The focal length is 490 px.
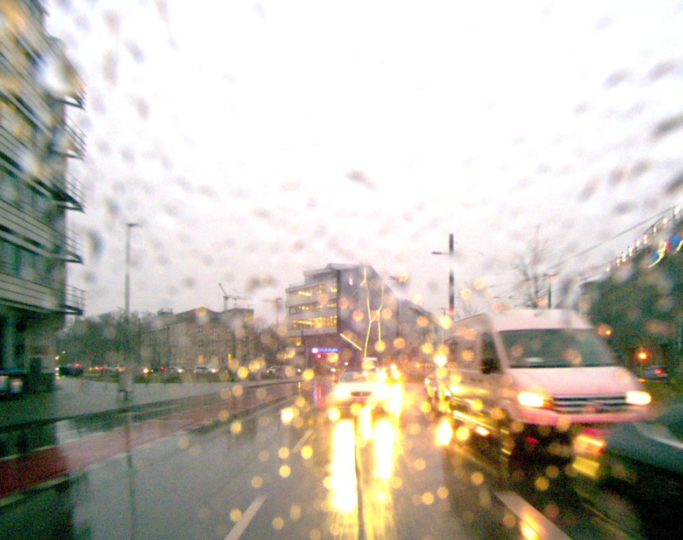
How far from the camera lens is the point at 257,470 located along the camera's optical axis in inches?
293

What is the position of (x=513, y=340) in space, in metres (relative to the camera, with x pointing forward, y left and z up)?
(8.23, -2.96, -1.23)

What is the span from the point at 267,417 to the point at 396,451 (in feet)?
24.9

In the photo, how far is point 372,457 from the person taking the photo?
324 inches

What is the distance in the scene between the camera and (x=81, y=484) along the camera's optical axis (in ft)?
22.7

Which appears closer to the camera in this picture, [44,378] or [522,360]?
[522,360]

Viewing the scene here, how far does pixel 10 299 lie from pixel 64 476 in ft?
62.1

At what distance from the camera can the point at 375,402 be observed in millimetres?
15789

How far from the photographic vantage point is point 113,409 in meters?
18.9

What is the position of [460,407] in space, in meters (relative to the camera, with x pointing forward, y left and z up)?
(9.75, -2.49, -2.86)

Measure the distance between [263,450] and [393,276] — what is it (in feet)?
172

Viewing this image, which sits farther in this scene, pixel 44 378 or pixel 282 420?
pixel 44 378

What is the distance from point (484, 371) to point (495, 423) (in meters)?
0.92

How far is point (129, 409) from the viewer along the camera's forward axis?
19.3 m

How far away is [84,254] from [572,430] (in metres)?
31.9

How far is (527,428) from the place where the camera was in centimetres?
665

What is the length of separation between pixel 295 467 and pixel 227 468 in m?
1.11

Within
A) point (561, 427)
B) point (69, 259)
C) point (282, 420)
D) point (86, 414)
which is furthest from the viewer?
point (69, 259)

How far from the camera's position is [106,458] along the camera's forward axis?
28.7ft

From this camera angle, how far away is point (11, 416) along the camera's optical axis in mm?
16048

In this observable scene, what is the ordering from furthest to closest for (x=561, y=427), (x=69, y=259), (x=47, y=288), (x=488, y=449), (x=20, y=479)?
(x=69, y=259) → (x=47, y=288) → (x=488, y=449) → (x=20, y=479) → (x=561, y=427)

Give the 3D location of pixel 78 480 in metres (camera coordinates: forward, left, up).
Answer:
(7.14, 4.04, -3.22)

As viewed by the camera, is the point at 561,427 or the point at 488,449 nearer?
the point at 561,427
